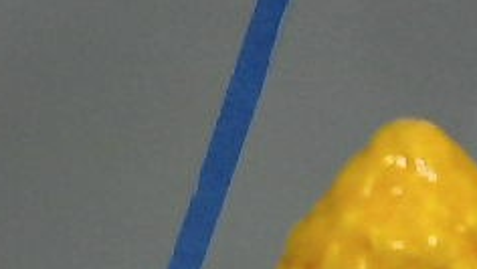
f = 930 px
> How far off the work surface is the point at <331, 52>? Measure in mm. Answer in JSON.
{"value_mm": 0}
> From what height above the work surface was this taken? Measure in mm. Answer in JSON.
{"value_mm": 276}
